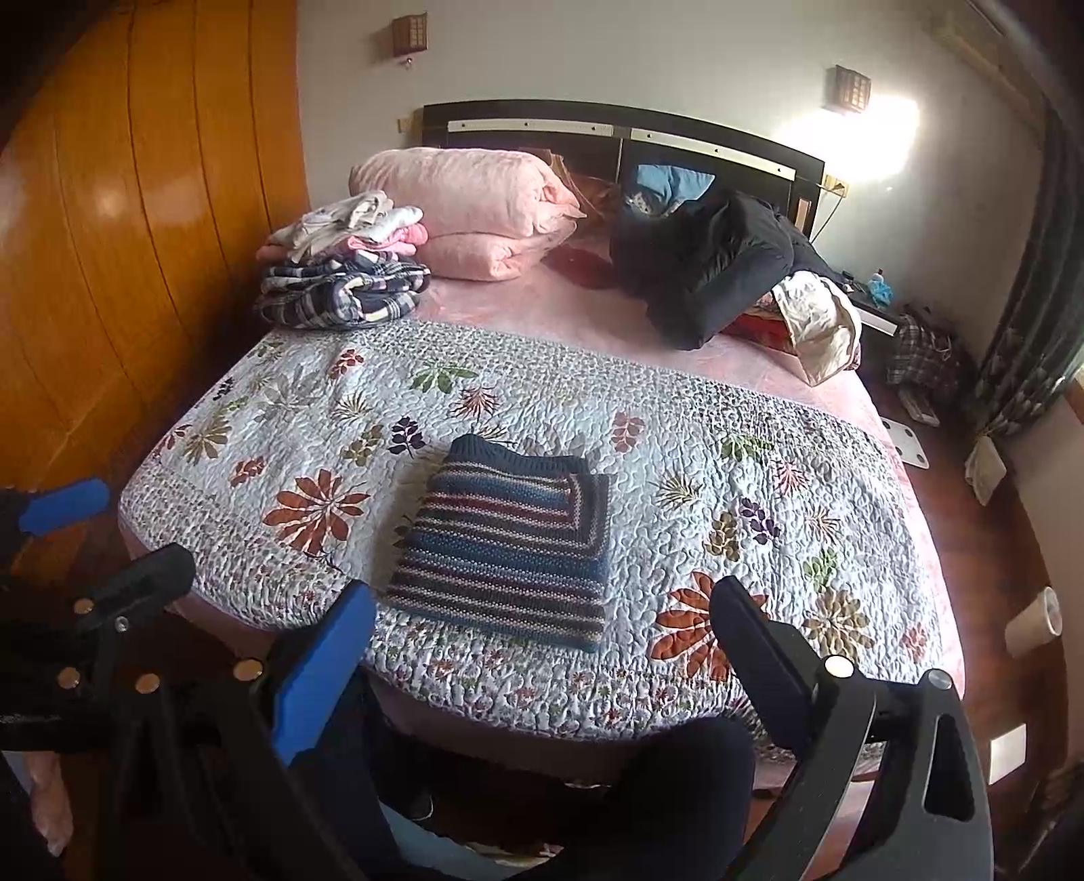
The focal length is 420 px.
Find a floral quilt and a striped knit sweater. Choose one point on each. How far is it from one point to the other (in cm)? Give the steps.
Floral quilt: pixel (746, 475), depth: about 64.4 cm
Striped knit sweater: pixel (509, 539), depth: about 48.7 cm
Difference in the image plane: about 39.0 cm
Depth difference = 64.4 - 48.7 = 15.7 cm
Total distance = sqrt(difference in the image plane^2 + depth difference^2) = sqrt(39.0^2 + 15.7^2) = 42.0 cm
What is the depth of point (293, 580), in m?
0.458
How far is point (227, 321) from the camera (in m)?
1.577
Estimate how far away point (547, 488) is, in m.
0.542
